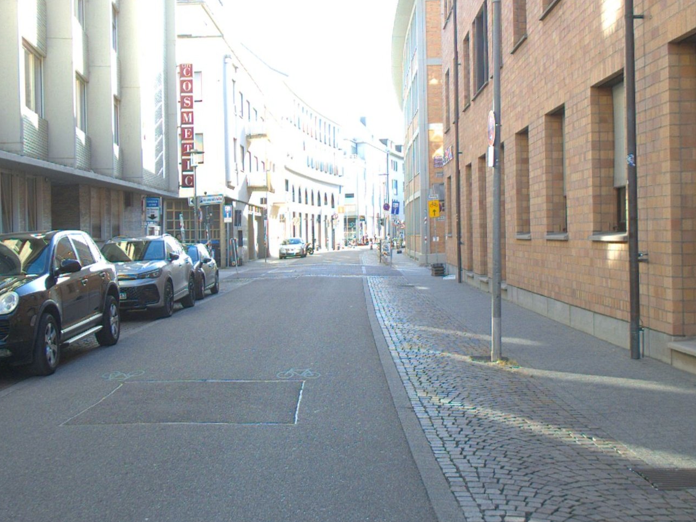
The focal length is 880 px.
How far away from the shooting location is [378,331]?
14.1 m

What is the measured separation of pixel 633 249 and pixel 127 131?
67.7 feet

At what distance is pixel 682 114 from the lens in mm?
9990

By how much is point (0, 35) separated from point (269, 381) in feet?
37.8

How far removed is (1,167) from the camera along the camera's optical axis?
18.0 meters

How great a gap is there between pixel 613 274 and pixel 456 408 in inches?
197

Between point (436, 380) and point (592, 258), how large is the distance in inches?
190

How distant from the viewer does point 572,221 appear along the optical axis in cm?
1436

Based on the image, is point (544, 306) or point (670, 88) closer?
point (670, 88)

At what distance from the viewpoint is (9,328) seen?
9791 millimetres

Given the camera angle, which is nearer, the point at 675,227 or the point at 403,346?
the point at 675,227

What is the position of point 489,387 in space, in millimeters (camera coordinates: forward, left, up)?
(9161, -1450, -1237)

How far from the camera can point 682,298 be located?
32.9ft

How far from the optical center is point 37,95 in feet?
68.2

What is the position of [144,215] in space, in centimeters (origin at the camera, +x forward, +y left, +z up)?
(2927, 681, 144)

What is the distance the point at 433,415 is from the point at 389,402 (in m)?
0.71

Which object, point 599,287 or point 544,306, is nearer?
point 599,287

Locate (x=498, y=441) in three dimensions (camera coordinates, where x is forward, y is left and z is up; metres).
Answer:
(6.88, -1.16, -1.32)

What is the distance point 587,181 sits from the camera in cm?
1345

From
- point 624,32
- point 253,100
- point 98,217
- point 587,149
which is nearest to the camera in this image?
point 624,32

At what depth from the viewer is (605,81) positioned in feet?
41.3

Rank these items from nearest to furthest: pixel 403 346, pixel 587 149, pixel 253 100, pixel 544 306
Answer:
1. pixel 403 346
2. pixel 587 149
3. pixel 544 306
4. pixel 253 100

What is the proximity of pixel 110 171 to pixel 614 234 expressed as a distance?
16.6 m
